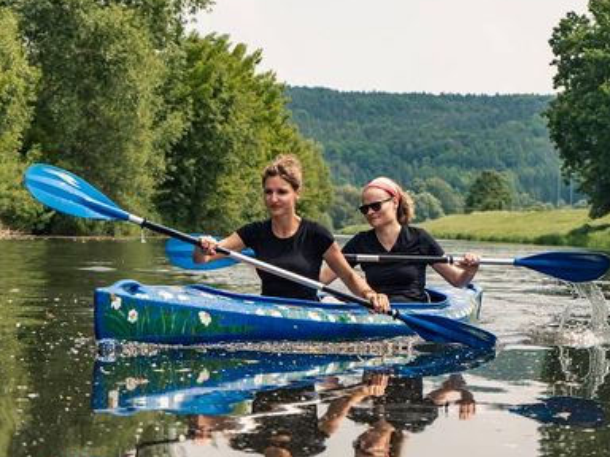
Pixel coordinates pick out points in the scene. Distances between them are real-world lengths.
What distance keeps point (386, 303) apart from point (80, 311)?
198 inches

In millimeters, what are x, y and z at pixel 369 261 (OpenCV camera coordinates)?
(566, 286, 12178)

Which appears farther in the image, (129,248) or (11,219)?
(11,219)

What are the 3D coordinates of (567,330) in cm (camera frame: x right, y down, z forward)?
(276, 108, 1451)

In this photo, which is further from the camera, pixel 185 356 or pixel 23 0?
pixel 23 0

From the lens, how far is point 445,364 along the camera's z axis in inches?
430

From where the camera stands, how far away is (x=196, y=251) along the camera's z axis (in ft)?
38.4

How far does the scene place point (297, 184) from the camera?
10.7 m

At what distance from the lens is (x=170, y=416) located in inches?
294

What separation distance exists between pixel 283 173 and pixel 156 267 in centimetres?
1761

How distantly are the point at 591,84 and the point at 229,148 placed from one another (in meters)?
18.4

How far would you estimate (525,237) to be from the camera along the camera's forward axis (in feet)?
209

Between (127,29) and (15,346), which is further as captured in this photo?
(127,29)

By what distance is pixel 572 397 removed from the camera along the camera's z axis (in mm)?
8805

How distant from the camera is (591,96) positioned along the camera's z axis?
56.2 meters

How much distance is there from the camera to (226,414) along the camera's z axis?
24.8 feet

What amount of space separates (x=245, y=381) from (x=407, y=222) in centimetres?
388

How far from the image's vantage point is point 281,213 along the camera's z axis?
36.1 ft

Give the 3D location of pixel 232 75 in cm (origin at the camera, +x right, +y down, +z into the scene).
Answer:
(-388, -822, 7467)

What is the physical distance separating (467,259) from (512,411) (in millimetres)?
4804

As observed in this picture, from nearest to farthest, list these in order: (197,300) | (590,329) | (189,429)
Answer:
(189,429)
(197,300)
(590,329)

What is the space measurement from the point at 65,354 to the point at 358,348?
2.55 m

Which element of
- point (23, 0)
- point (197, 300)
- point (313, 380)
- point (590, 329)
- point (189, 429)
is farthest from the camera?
point (23, 0)
